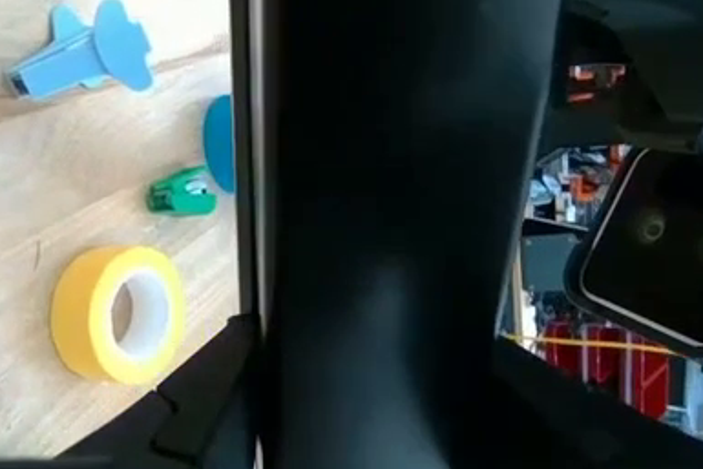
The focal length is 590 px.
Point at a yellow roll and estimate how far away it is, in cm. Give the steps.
Pixel: (132, 360)
Edge pixels: (117, 247), (117, 380)
Apparent size = 380 − 247 = 133 px
Physical size ≈ 5.7 cm
Depth = focal length × physical size / apparent size = 590 × 5.7 / 133 = 25.3 cm
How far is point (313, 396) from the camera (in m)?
0.08
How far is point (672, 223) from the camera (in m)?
0.14
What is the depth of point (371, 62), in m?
0.06
